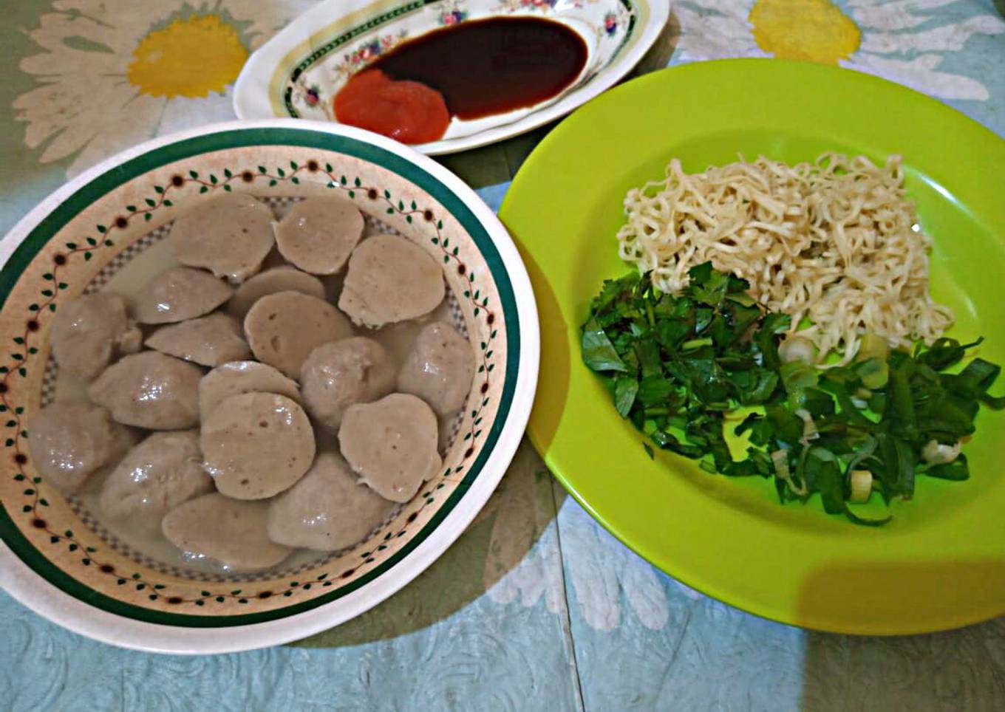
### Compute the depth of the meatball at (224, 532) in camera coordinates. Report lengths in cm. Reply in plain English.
The meatball at (224, 532) appears at a camera distance of 26.1 centimetres.

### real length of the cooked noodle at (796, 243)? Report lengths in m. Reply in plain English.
The span of the cooked noodle at (796, 243) along its longest direction is 0.149 metres.

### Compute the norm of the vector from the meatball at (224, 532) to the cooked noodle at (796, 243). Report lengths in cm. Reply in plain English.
The cooked noodle at (796, 243) lies at a distance from the meatball at (224, 532) of about 25.7 centimetres.

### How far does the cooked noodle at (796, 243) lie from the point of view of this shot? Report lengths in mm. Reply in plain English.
The range from the camera to the cooked noodle at (796, 243) is 341 millimetres.

